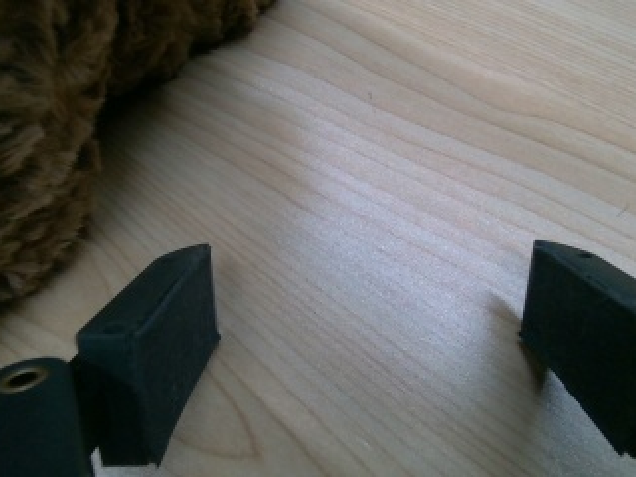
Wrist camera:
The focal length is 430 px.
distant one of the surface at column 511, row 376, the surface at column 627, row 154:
The surface at column 627, row 154.
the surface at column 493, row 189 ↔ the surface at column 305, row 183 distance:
5.4 centimeters.
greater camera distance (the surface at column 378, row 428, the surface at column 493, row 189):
The surface at column 493, row 189.
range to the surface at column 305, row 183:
12.4 centimeters.
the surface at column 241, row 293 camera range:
10.8 centimeters.
